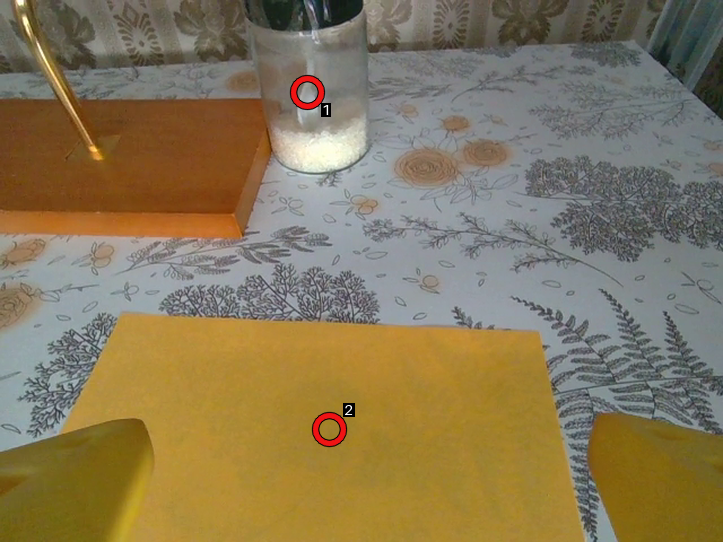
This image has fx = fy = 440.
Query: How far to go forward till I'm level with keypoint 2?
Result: Keypoint 2 is 0.060 m ahead.
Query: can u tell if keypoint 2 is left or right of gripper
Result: Left.
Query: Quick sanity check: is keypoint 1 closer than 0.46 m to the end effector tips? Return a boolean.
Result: True
